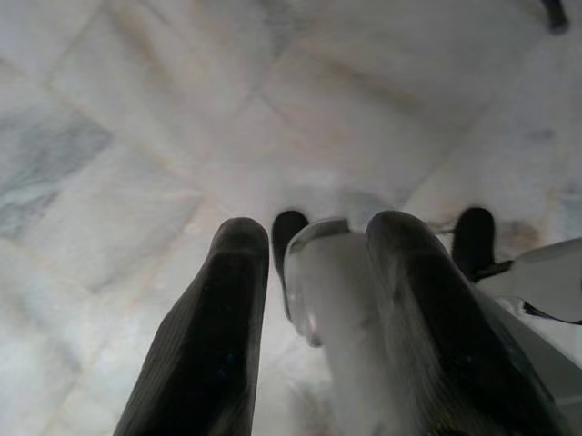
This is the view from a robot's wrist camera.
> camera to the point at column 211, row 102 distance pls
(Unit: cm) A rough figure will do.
60 cm
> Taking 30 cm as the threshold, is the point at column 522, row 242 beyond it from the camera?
yes
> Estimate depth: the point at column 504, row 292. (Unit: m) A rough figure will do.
0.47 m
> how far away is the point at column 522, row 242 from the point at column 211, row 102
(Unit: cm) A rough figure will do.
58 cm
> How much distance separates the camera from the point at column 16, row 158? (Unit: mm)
595 mm
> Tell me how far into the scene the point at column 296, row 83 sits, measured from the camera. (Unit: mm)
600 mm
